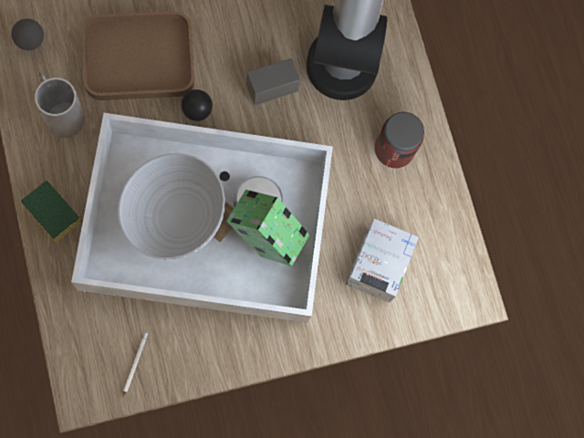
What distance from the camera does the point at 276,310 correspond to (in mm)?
1646

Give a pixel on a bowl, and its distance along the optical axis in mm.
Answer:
(171, 206), 1707 mm

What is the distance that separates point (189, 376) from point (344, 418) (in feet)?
2.954

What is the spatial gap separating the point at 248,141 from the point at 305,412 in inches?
38.94

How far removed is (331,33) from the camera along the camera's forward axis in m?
1.676

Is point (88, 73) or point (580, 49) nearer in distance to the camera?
point (88, 73)

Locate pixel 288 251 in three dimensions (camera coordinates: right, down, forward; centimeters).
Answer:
(-0.5, 5.4, 166.6)

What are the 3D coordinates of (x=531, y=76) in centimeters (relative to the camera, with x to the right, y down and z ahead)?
(66.9, -39.9, 277.1)

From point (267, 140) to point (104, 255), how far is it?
34.7cm

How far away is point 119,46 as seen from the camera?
1.820 meters

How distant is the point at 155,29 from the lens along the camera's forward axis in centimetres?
183.4

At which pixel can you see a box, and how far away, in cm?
(381,260), 169.0 cm

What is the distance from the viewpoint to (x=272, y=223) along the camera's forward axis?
161.9 centimetres

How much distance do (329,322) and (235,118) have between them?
409mm

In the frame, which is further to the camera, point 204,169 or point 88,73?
point 88,73

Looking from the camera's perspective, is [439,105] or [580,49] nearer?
[439,105]

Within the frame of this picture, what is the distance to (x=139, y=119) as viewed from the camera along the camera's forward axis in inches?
67.40

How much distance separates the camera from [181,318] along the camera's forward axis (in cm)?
170.6

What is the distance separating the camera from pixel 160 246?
5.490 feet
